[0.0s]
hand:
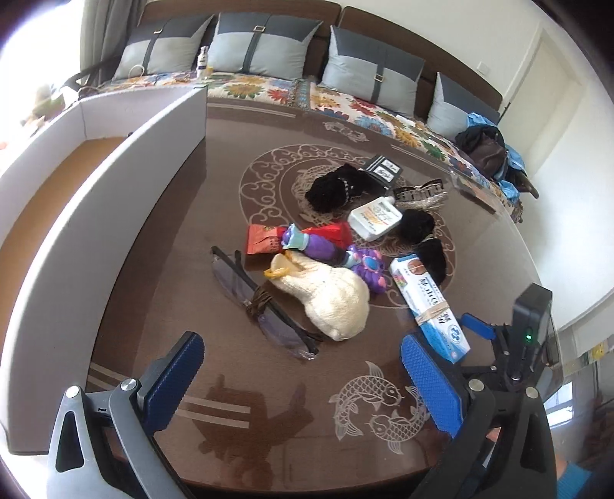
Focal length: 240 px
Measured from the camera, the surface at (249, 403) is 168mm away.
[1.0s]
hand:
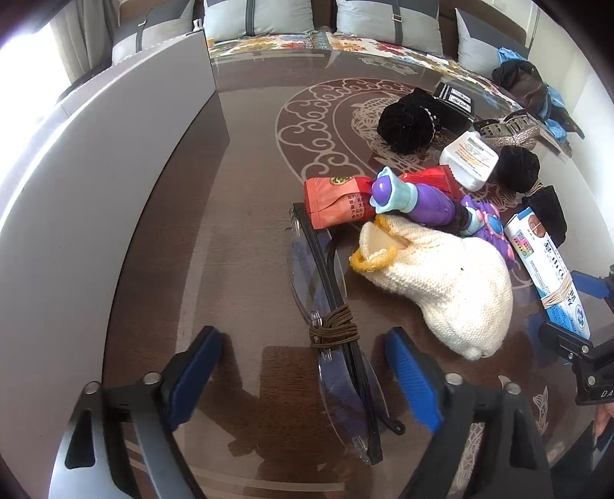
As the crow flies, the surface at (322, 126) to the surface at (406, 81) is 243mm.
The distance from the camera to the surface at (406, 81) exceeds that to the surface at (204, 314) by 145mm.
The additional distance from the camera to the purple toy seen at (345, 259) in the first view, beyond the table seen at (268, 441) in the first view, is 85mm.
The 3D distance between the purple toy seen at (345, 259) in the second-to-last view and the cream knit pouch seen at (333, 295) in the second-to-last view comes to 59mm.
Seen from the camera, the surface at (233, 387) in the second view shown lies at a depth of 109mm.
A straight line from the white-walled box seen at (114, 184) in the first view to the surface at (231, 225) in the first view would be 141mm long.
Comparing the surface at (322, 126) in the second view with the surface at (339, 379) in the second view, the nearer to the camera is the surface at (339, 379) in the second view.
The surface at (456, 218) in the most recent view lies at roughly 115mm from the camera.
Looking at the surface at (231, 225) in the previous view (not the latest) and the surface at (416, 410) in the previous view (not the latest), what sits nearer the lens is the surface at (416, 410) in the previous view (not the latest).
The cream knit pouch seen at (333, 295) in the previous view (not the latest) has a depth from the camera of 193mm.
